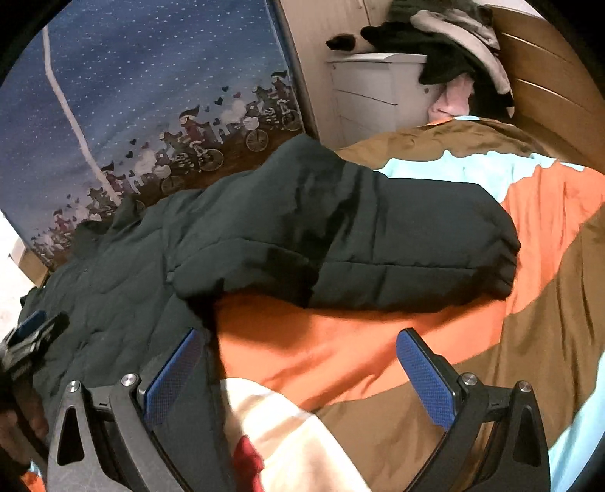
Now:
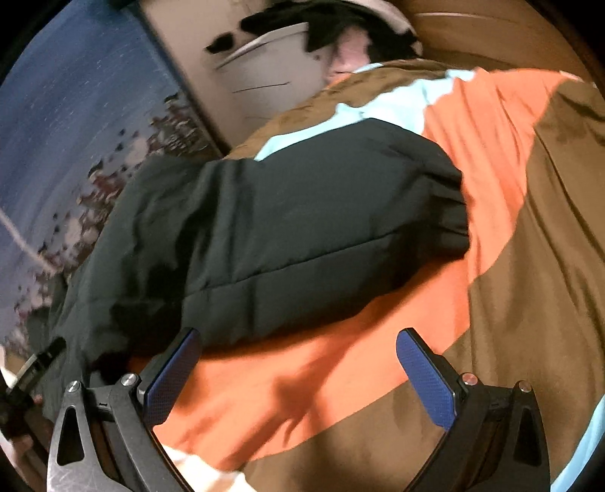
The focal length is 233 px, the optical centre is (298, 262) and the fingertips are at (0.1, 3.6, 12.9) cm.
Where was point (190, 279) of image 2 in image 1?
[332, 250]
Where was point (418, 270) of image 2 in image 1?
[477, 298]
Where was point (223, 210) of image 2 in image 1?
[364, 208]
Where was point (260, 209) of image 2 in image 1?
[392, 219]
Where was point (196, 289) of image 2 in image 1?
[339, 259]
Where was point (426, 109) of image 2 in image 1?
[510, 186]
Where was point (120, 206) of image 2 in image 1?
[277, 170]
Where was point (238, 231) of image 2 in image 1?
[377, 228]
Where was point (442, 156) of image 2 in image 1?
[512, 228]
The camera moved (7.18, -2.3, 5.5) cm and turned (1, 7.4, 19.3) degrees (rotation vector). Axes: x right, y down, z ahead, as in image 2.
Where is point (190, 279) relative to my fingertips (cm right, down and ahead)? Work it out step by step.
In image 1: (332, 250)
Lens distortion: too large to triangulate
Depth ≈ 13.9 cm
Right of the camera ≈ -7.0 cm
Down from the camera ≈ 1.1 cm
From the fingertips = (right, down, depth) − fingertips = (-7.0, 1.1, 13.9) − (0.1, 3.6, 12.9) = (-7.1, -2.5, 1.0) cm
Is that point where the fingertips would close? no
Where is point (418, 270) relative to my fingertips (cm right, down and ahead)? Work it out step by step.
In image 1: (477, 298)
Lens distortion: too large to triangulate
Depth ≈ 14.8 cm
Right of the camera ≈ 8.5 cm
Down from the camera ≈ 0.6 cm
From the fingertips = (right, down, depth) − fingertips = (8.5, 0.6, 14.8) − (0.1, 3.6, 12.9) = (8.4, -3.0, 1.9) cm
Is that point where the fingertips would close? no
